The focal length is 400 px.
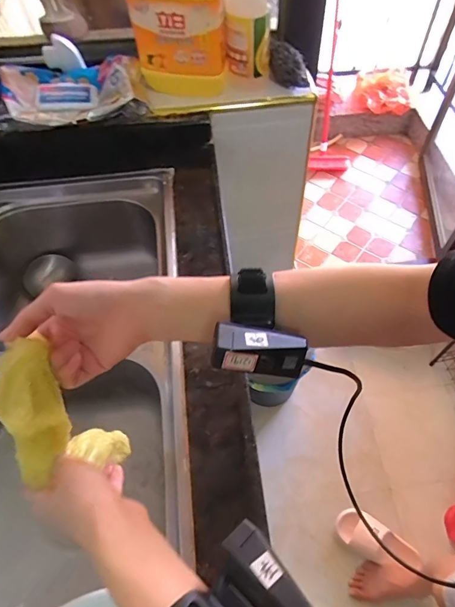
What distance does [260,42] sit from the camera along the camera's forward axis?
699 mm

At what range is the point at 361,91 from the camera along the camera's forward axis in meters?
2.071

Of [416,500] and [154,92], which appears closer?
[154,92]

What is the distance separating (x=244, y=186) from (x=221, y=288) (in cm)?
65.6

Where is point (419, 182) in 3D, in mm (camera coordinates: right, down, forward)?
(982, -615, 1999)

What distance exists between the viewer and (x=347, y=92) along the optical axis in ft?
6.774

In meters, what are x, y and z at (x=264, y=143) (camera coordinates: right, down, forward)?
(0.077, -0.325, 0.832)

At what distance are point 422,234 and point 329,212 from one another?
0.436 m

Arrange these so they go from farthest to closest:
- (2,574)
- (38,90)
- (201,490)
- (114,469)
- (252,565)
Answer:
1. (38,90)
2. (2,574)
3. (201,490)
4. (114,469)
5. (252,565)

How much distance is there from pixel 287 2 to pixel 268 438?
3.564 ft

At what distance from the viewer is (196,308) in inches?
12.55

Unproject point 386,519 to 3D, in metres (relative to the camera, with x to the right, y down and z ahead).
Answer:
(0.464, 0.631, 1.085)

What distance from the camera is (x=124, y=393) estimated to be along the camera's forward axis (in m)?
0.655

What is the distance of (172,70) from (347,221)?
1.301 meters

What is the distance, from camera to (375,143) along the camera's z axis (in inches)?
85.59

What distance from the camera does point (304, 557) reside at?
1040 mm

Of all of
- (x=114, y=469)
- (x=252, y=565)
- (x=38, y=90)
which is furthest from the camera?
(x=38, y=90)

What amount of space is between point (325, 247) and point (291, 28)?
1.116 m

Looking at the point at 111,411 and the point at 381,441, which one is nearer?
the point at 111,411

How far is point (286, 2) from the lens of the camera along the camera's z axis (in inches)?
29.92

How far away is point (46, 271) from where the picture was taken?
80.4 centimetres

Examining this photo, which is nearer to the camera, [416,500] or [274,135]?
[274,135]

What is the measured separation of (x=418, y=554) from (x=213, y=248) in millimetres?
996
